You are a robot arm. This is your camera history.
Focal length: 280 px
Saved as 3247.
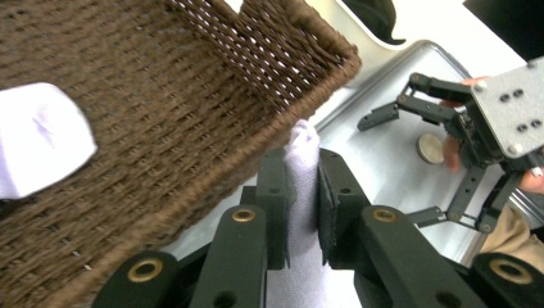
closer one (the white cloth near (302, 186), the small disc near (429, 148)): the white cloth
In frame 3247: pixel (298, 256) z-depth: 0.092 meters
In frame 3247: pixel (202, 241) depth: 0.215 meters
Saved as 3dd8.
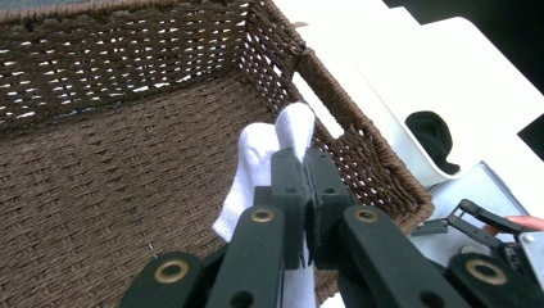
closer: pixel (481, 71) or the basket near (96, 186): the basket near (96, 186)
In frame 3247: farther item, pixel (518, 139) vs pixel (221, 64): pixel (221, 64)
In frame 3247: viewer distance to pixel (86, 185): 0.201 meters
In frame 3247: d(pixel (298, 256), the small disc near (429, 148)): 0.273 meters
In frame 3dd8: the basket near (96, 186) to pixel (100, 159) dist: 0.028 meters
